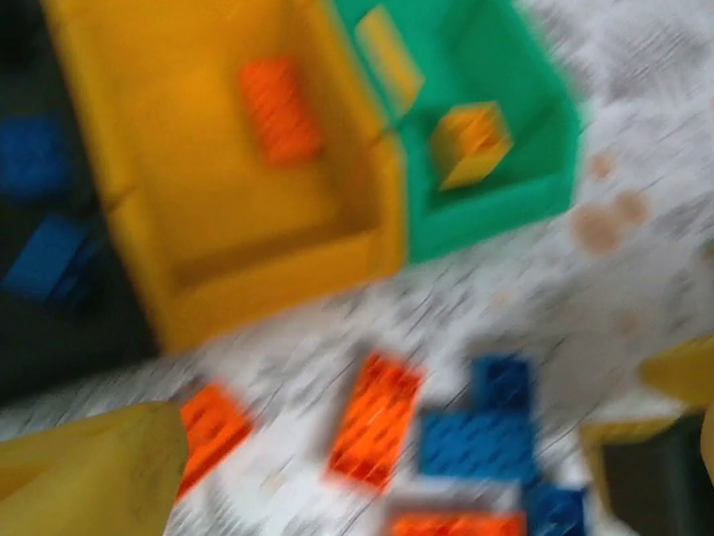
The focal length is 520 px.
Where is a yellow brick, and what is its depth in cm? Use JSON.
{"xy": [472, 142], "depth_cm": 31.5}
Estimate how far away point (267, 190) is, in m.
0.304
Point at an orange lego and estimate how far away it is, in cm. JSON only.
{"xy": [373, 430], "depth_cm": 25.7}
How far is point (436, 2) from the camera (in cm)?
35.5
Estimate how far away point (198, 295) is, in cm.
23.0
